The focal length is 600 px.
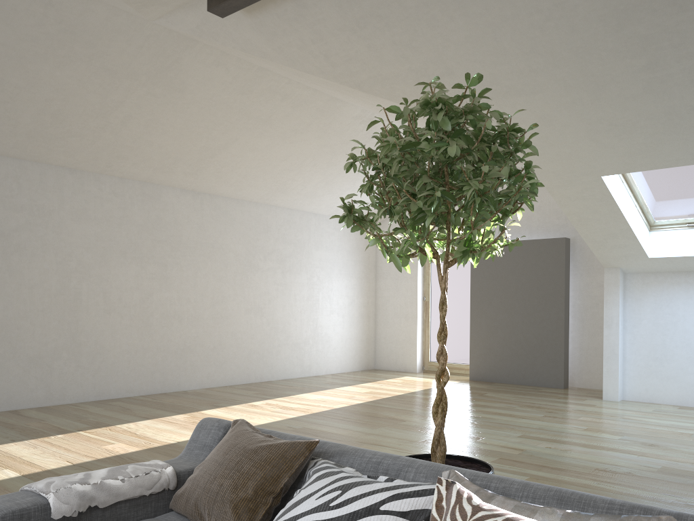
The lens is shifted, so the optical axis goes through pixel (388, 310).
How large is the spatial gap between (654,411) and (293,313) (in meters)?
5.58

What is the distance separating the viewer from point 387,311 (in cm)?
1136

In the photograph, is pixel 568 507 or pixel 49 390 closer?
pixel 568 507

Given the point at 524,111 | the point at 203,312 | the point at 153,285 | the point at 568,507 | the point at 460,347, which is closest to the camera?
the point at 568,507

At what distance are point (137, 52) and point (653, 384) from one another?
6912mm

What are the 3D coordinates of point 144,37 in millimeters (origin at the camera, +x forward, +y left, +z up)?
(5499, 2236, 2492)

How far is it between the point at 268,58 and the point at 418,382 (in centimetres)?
556

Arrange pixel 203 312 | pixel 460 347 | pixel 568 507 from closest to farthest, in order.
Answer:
1. pixel 568 507
2. pixel 203 312
3. pixel 460 347

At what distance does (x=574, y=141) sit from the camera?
18.1 ft

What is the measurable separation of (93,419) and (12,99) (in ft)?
10.5

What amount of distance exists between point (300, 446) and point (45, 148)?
20.3 feet

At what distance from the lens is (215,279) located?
341 inches

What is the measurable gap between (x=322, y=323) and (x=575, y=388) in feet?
14.0

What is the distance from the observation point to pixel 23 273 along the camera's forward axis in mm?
6688

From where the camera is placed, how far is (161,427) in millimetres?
5753

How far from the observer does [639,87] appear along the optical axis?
468 cm

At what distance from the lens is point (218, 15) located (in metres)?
4.79

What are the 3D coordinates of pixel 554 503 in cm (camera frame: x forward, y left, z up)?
(156, -43, -50)

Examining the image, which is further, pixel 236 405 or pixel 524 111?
pixel 236 405

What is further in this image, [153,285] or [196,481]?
[153,285]

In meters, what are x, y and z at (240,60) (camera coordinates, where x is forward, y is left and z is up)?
(6.14, 1.51, 2.55)

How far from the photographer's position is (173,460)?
94.7 inches

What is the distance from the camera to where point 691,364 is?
7.35m
